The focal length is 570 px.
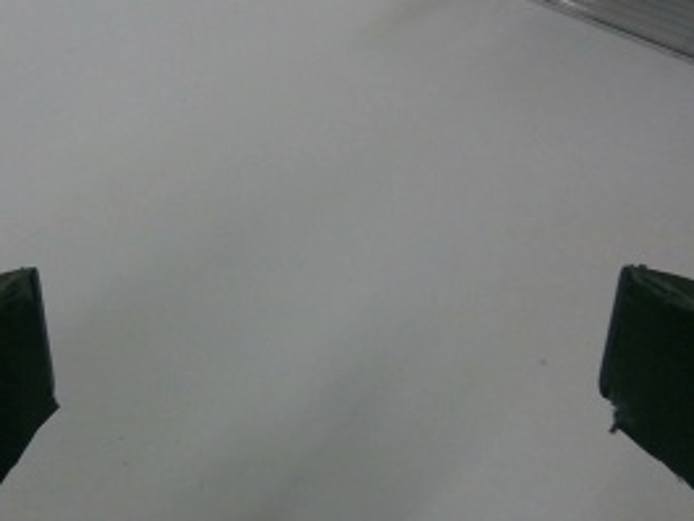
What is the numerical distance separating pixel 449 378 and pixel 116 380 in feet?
0.36

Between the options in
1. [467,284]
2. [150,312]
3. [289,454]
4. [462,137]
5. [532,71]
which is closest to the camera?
[289,454]

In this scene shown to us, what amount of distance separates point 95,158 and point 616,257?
0.22 m

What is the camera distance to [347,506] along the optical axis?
0.17 metres

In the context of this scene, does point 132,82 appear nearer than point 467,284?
No

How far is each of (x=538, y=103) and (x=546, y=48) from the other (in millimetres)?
51

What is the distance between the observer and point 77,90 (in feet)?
0.86

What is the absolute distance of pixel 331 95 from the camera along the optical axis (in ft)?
0.91

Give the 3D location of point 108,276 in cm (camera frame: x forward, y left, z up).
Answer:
(20.2, 8.8, -0.6)

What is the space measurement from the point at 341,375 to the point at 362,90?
0.15 meters

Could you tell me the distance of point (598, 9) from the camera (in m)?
0.34

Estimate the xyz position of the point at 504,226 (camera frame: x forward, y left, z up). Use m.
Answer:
(0.238, -0.063, 0.014)

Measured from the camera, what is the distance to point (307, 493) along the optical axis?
16.6 cm

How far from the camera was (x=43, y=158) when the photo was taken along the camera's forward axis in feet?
0.77

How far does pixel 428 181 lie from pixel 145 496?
164mm

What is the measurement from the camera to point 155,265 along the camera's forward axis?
0.21 metres

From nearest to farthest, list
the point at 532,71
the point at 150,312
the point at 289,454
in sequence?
the point at 289,454 < the point at 150,312 < the point at 532,71

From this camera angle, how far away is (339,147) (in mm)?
256

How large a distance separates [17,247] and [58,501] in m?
0.10

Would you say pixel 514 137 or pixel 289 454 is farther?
pixel 514 137

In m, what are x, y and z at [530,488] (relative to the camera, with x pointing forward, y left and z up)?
(0.176, -0.053, -0.067)

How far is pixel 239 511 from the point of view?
161mm

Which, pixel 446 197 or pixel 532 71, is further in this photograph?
pixel 532 71
